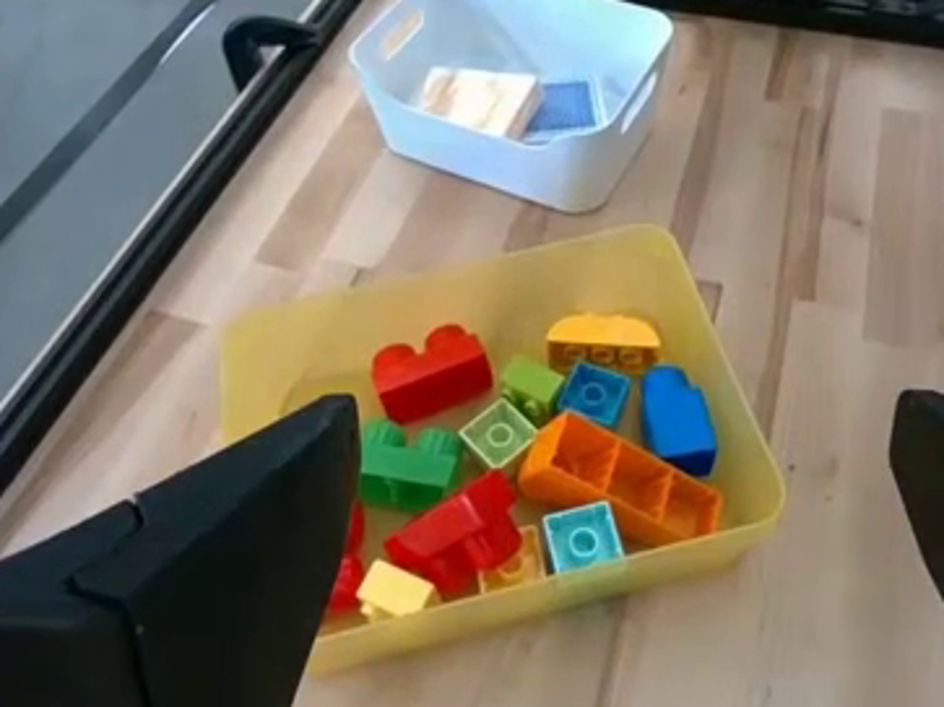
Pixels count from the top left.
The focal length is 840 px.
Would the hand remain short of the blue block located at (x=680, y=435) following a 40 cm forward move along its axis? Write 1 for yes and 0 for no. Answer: 0
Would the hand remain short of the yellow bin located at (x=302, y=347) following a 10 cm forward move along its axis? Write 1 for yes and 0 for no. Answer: 1
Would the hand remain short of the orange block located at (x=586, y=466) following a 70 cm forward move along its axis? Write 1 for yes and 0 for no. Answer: 0
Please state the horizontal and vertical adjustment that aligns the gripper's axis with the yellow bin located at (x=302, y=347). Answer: Left: 15.7 cm / down: 14.7 cm
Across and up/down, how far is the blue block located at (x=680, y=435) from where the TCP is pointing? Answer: Right: 5.3 cm / down: 17.1 cm
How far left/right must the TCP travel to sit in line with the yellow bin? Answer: Left: 15.7 cm
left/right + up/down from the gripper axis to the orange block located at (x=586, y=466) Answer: Right: 0.4 cm / down: 17.6 cm
